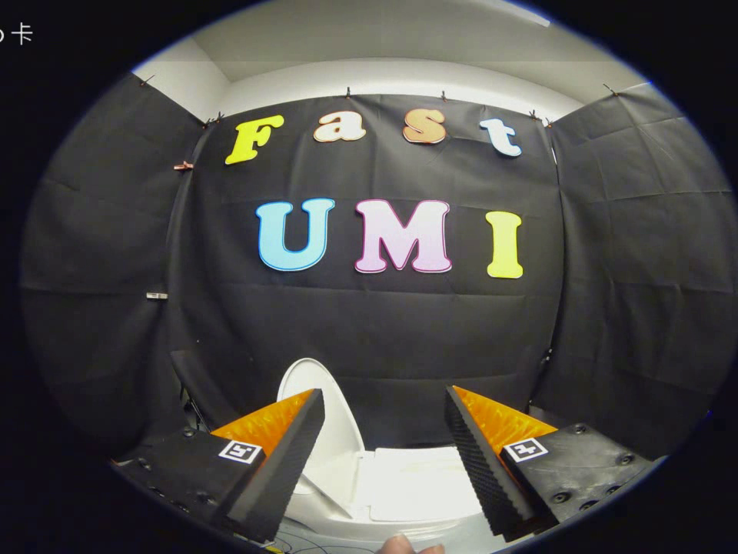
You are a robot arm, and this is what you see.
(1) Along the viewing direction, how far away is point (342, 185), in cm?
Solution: 96.0 cm
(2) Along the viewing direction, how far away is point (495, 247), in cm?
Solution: 93.4 cm
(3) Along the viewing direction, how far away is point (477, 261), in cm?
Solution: 93.2 cm
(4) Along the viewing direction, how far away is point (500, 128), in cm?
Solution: 95.8 cm
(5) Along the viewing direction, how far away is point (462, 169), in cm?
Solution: 95.7 cm
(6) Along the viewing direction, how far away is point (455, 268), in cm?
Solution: 93.1 cm
